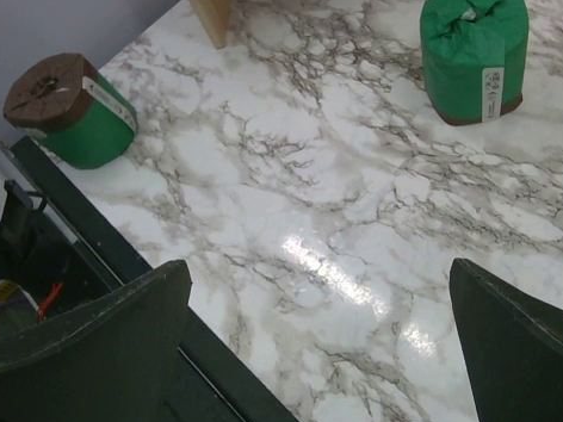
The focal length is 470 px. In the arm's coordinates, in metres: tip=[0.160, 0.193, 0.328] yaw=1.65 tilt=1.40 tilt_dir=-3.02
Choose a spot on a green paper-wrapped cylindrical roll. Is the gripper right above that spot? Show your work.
Green paper-wrapped cylindrical roll: pixel (474, 22)
Spot straight below the gripper: (404, 406)
Gap right in the picture ≈ 0.105 m
Gap up in the picture ≈ 0.323 m
Picture right, in the arm's axes = (cos(yaw), sin(yaw)) = (cos(1.65), sin(1.65)) = (-0.079, 0.997)
Picture up, in the arm's axes = (-sin(yaw), cos(yaw)) = (-0.997, -0.079)
Move = gap right × picture right + gap up × picture up = 0.105 × (-0.079, 0.997) + 0.323 × (-0.997, -0.079) = (-0.330, 0.079) m
Goal = tip + move = (0.160, 0.193) + (-0.330, 0.079) = (-0.170, 0.272) m
Distance to move = √((-0.330)² + 0.079²) = 0.339 m
Lined up (within 0.02 m)? 0.339 ≥ 0.02, so no
